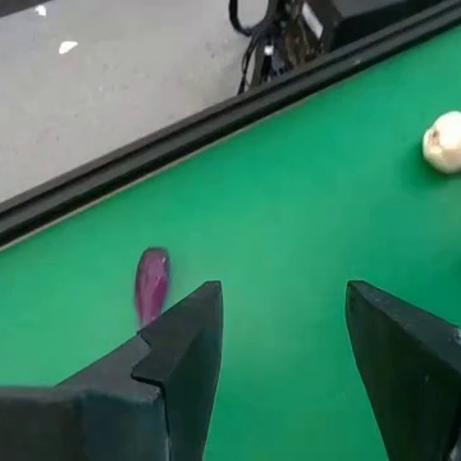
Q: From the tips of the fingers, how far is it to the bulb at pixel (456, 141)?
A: 279 millimeters.
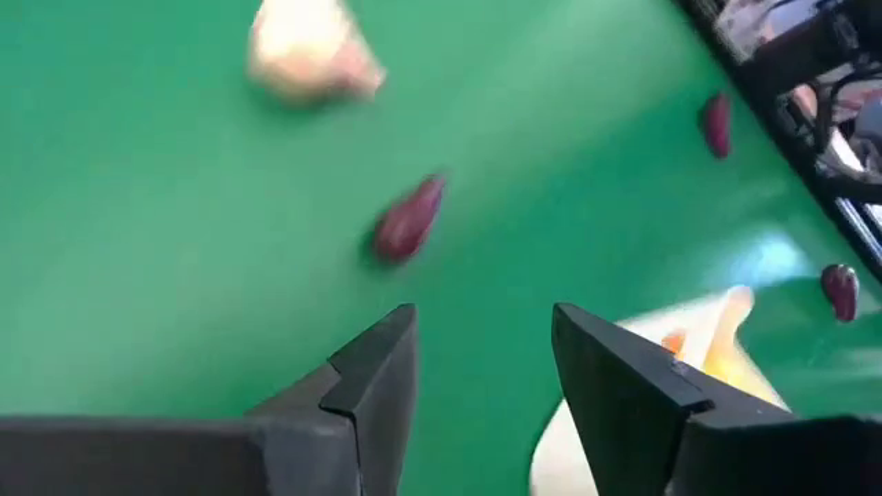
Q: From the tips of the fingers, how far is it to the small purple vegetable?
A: 108 millimeters.
